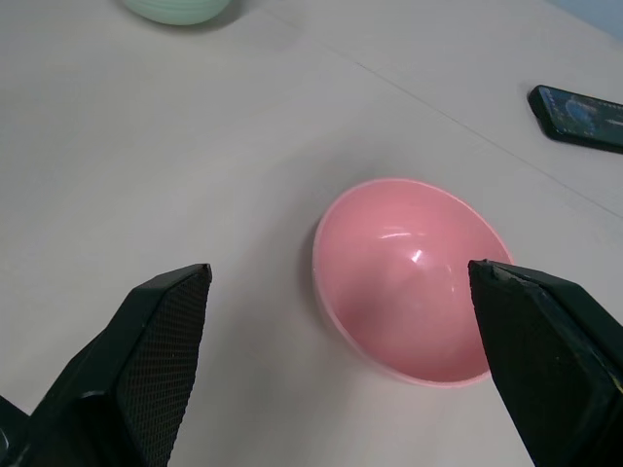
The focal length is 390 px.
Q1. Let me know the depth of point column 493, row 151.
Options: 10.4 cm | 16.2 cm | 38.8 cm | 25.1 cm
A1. 38.8 cm

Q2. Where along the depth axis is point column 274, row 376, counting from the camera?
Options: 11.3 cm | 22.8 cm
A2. 22.8 cm

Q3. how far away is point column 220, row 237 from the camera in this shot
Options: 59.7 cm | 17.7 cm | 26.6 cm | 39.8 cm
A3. 26.6 cm

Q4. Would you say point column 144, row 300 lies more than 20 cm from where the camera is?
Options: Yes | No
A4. No

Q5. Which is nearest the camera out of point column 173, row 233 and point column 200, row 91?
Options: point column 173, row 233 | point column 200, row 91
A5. point column 173, row 233

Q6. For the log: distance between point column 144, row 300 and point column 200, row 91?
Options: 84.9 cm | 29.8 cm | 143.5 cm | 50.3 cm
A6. 29.8 cm

